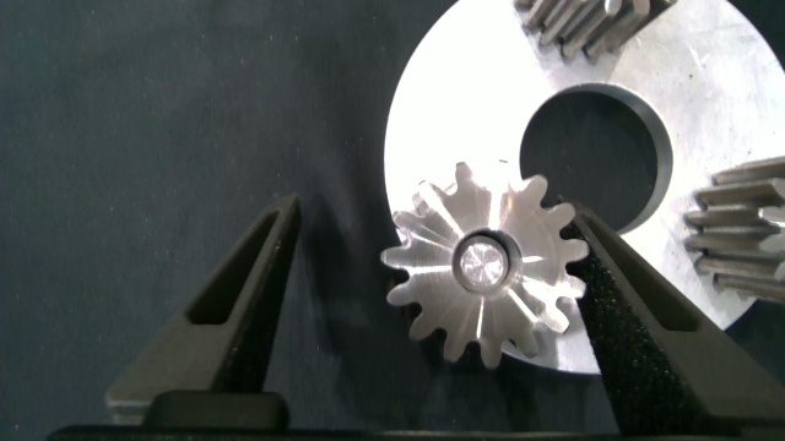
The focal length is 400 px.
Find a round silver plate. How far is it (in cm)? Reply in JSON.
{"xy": [693, 74], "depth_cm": 13.3}
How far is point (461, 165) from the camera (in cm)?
9.9
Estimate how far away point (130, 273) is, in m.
0.13
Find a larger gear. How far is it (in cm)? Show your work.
Pixel: (483, 255)
Edges: (456, 359), (513, 173)
Size in the image = sqrt((513 - 456)^2 + (359 - 173)^2) = 195 px
Actual size: about 4.8 cm
Depth = focal length * actual size / size in the image = 400 * 4.8 / 195 = 9.8 cm
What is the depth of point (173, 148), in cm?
13.6
